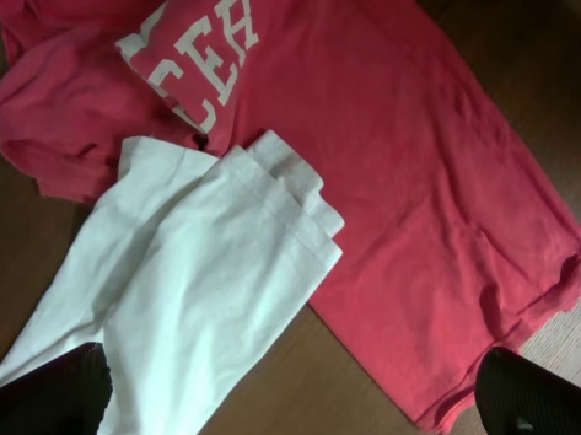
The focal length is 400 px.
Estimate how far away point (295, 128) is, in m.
0.328
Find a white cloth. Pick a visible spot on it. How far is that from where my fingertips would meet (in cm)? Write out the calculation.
Where the fingertips would meet: at (291, 366), depth ≈ 9.5 cm
White cloth: at (204, 253), depth ≈ 30.3 cm
Forward = object depth − fingertip depth = 30.3 − 9.5 = 20.8 cm
Right of the fingertips ≈ -6.7 cm
Down from the fingertips ≈ -0.9 cm
Straight-line distance = √(forward² + right² + down²) = √(20.8² + (-6.7)² + (-0.9)²) = 21.9 cm
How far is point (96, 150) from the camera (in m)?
0.295
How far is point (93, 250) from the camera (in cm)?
30.7
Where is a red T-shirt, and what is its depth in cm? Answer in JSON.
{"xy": [472, 257], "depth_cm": 35.0}
